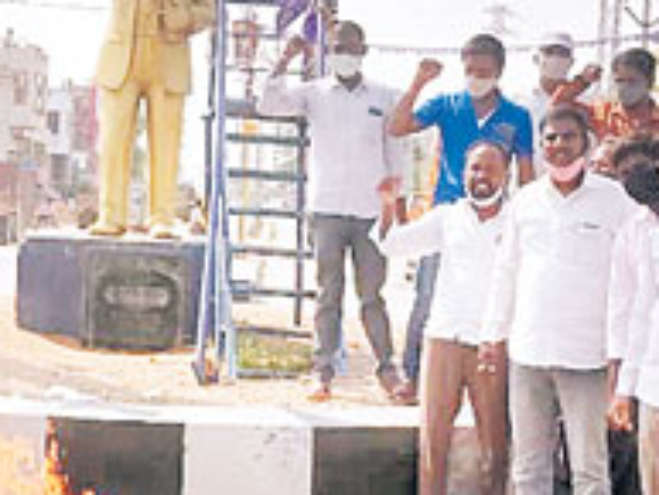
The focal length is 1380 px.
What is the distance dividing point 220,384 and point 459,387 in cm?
190

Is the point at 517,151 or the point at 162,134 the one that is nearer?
the point at 517,151

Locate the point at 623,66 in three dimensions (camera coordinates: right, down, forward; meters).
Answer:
(1.54, -0.96, 7.59)

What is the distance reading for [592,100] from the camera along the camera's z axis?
900 cm

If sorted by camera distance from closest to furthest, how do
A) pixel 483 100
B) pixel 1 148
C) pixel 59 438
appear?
pixel 59 438, pixel 483 100, pixel 1 148

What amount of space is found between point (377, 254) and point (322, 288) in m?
0.37

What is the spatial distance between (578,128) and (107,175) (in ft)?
14.6

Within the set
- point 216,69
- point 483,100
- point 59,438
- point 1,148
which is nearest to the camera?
point 59,438

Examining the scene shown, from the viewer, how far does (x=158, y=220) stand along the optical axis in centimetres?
965

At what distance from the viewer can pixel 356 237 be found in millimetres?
7953

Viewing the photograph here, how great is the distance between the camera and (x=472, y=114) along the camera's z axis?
24.9 feet

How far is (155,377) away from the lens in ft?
26.2

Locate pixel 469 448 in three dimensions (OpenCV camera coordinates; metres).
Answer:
(0.64, 0.94, 6.53)

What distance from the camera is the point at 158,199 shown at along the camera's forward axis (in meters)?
9.65

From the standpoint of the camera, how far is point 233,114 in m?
9.31

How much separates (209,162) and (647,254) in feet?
13.3

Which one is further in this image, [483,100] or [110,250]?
[110,250]

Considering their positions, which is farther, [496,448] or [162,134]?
[162,134]

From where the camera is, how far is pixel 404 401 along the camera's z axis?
7.36 metres

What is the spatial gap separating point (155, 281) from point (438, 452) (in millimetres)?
3401

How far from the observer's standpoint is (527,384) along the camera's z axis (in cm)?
592

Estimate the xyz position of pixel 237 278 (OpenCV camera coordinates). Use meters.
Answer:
(-0.69, 0.23, 10.11)

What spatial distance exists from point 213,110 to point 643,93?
2812mm
